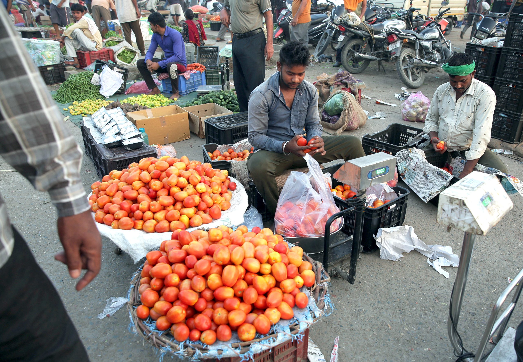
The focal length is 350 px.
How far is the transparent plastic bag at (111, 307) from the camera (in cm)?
244.1
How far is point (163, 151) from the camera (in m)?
4.23
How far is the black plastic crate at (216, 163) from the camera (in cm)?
375.0
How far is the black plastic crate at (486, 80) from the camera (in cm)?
491.8
